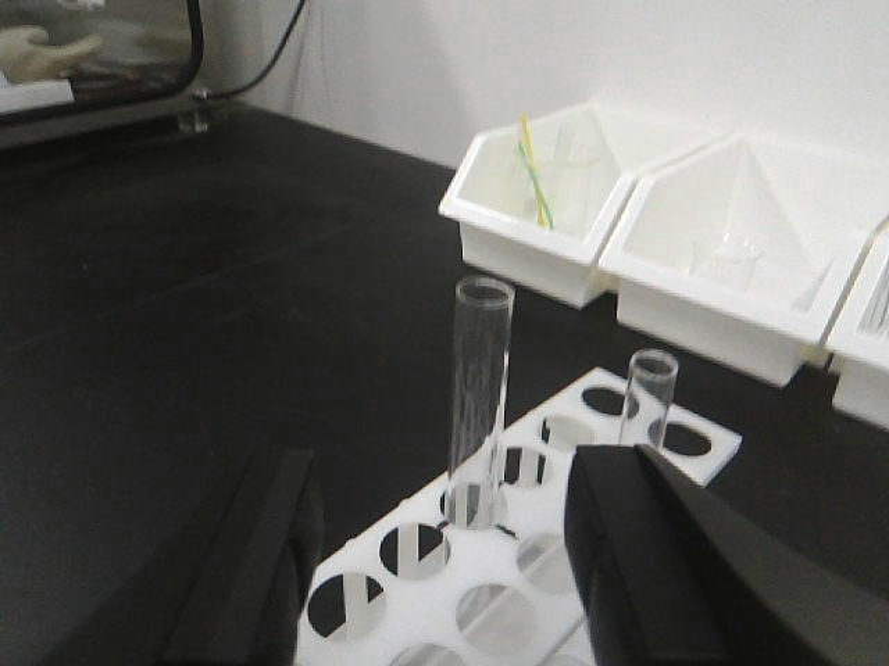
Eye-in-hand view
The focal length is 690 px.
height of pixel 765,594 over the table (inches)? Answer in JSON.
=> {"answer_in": 9}
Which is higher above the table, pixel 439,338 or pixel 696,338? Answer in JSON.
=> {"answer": "pixel 696,338"}
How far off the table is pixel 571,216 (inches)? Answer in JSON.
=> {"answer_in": 2}
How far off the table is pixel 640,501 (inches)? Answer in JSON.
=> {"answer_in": 9}
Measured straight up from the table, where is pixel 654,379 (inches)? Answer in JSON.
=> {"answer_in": 7}
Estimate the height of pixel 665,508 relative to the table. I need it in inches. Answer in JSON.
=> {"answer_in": 9}
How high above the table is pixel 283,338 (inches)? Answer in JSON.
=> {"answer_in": 0}
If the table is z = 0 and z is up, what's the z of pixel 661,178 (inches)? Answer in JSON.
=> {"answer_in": 5}
